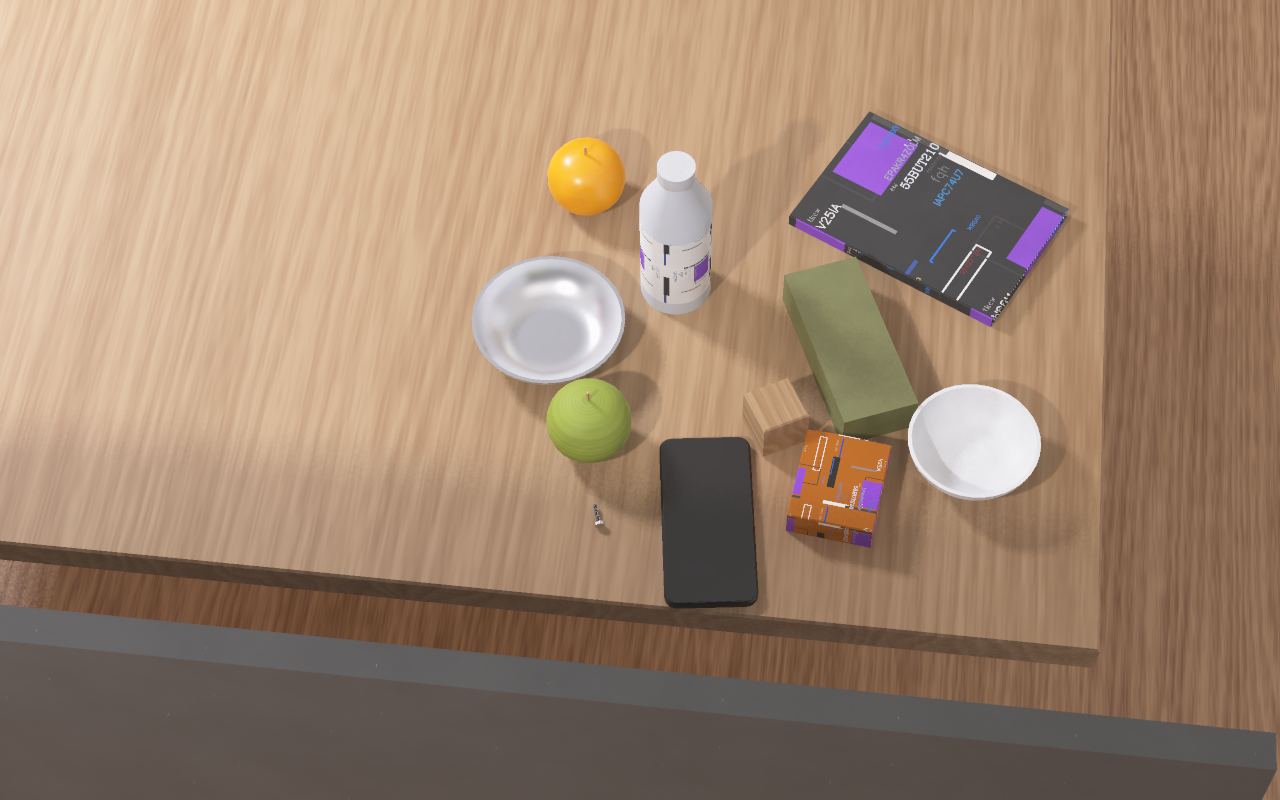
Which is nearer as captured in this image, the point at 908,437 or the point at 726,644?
the point at 908,437

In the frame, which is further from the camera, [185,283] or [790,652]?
[790,652]

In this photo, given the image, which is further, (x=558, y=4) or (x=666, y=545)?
(x=558, y=4)

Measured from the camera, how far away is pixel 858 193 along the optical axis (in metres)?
2.10

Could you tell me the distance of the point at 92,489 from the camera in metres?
1.96

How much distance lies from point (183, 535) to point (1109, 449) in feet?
3.75

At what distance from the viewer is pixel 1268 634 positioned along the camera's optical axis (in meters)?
2.57

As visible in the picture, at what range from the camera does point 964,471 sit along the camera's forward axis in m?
1.96

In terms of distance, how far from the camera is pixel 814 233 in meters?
2.08

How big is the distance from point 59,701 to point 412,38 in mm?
1015

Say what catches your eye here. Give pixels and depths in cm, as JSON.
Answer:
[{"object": "block", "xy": [849, 350], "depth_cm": 198.5}, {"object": "bowl", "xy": [548, 320], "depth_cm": 204.0}]

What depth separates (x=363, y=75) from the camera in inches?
86.00

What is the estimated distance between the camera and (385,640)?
2577mm

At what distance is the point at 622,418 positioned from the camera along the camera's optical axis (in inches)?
76.24

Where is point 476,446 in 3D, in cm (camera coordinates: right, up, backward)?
(-12.9, -3.7, -198.1)

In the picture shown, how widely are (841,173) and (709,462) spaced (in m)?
0.30

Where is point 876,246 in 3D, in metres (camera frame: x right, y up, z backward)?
(0.195, 0.127, -2.067)

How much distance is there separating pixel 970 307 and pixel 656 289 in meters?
0.26
